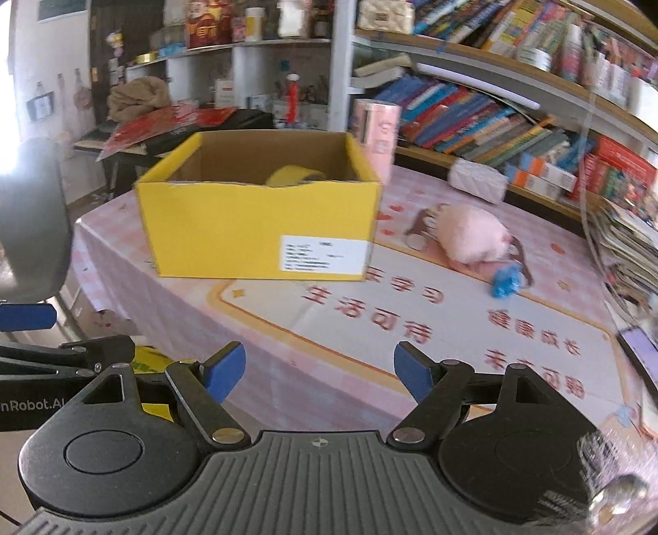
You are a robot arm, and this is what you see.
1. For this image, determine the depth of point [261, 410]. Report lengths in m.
0.336 meters.
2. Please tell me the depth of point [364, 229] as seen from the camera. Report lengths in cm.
29.4 centimeters.
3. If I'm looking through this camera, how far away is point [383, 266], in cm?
36.2 centimeters.
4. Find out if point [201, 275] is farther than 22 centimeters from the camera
Yes.
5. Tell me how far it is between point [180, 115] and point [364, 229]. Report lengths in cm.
85.4 centimeters.
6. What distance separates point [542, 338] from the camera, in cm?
27.6 centimeters.
